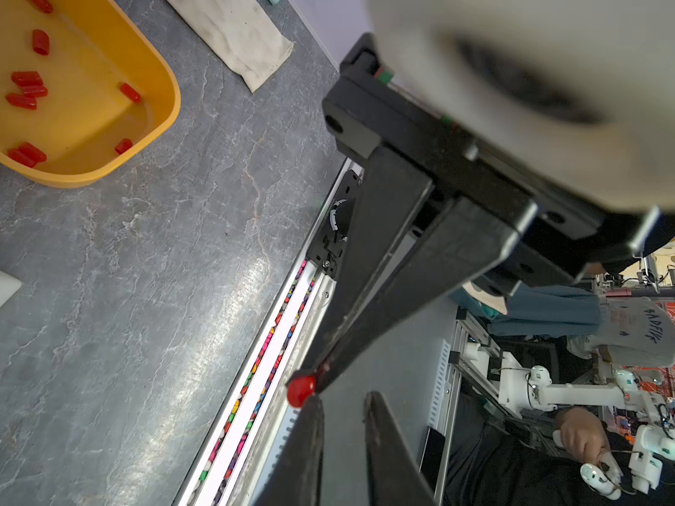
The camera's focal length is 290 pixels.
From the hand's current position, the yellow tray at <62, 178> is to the left.
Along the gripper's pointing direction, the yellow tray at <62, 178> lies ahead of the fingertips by 16.6 centimetres.
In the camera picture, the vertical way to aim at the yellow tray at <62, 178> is up.
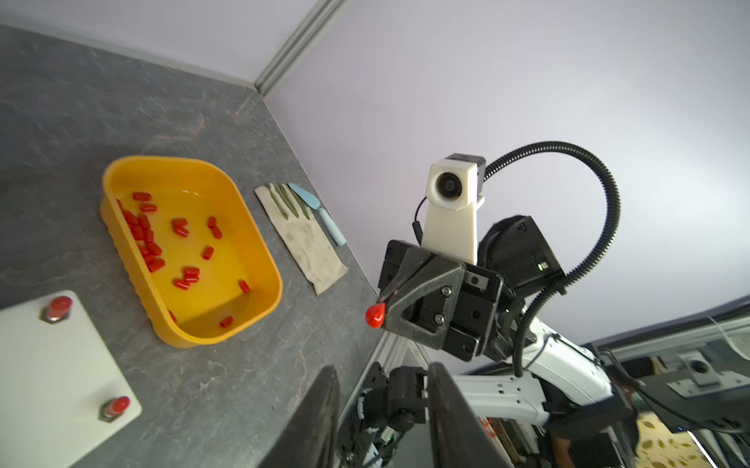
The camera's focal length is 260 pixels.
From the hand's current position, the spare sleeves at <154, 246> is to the left.
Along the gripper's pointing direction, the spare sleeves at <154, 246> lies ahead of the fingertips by 24.2 centimetres.
